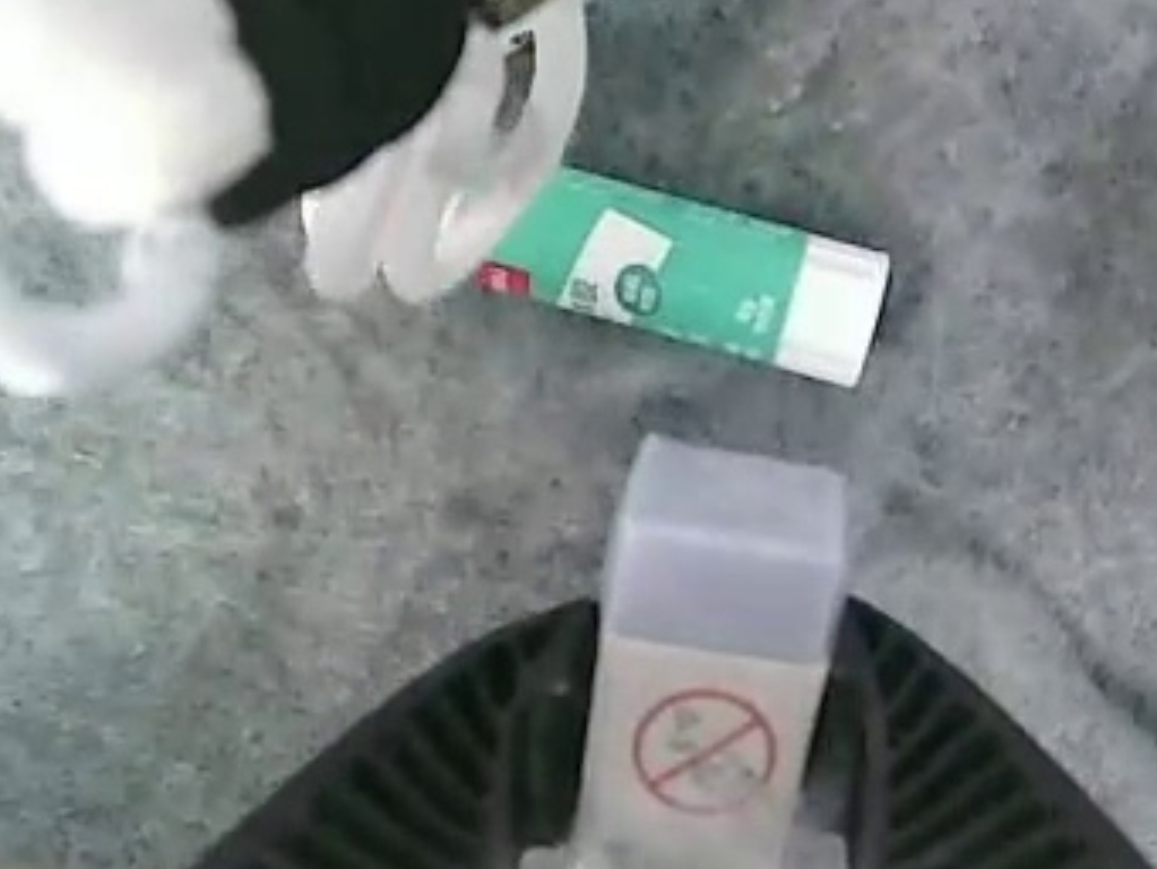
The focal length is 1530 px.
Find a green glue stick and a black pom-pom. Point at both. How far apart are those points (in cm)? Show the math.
Green glue stick: pixel (676, 273), depth ~ 21.4 cm
Black pom-pom: pixel (313, 1), depth ~ 11.8 cm
Difference in the image plane ~ 2.5 cm
Depth difference = 21.4 - 11.8 = 9.6 cm
Total distance = sqrt(difference in the image plane**2 + depth difference**2) = sqrt(2.5**2 + 9.6**2) = 9.9 cm
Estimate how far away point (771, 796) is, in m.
0.12
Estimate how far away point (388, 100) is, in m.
0.13
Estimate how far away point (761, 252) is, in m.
0.21
